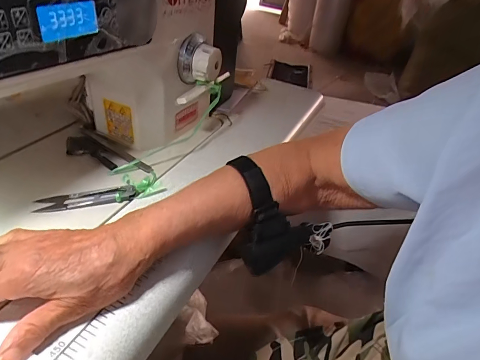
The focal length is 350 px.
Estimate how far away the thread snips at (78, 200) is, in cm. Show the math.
Opposite edges: (32, 211), (137, 195)
Physical size ≈ 11.3 cm
Size in the image = √((137 - 32)² + (211 - 195)²) = 106 px
Depth = focal length · physical size / size in the image = 350 · 11.3 / 106 = 37.3 cm
